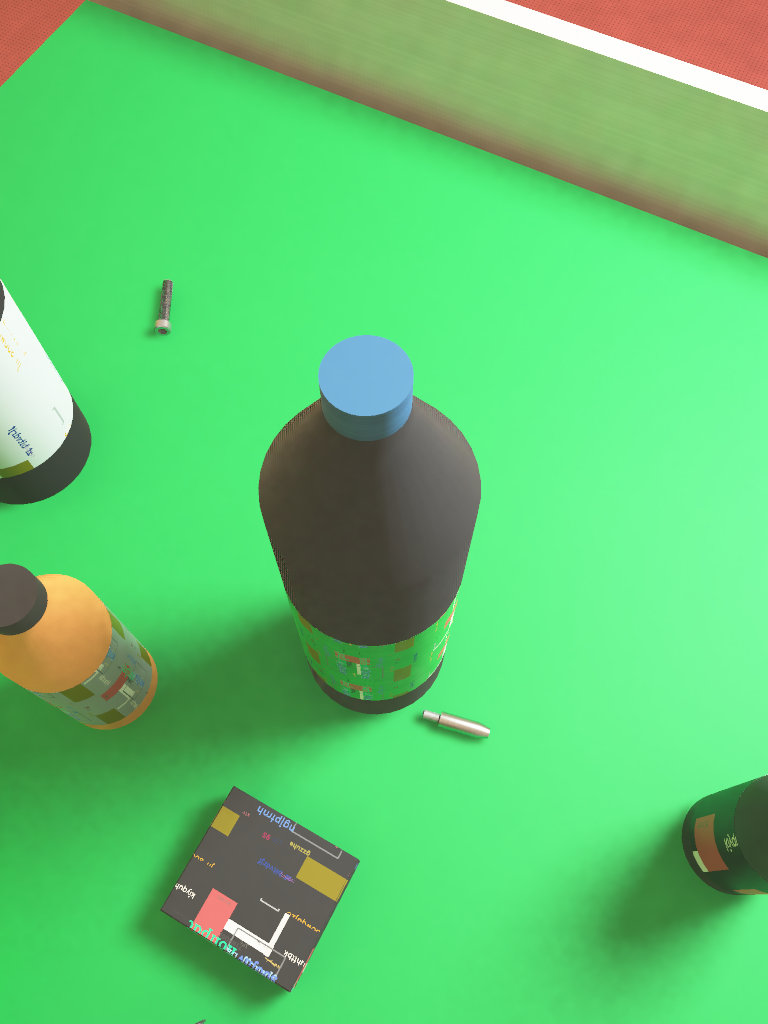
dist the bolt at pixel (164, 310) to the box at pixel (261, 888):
40.8 cm
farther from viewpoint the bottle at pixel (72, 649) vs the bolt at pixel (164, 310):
the bolt
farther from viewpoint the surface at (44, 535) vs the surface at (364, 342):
the surface at (44, 535)
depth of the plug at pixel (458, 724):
52.9 cm
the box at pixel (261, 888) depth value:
47.6 cm
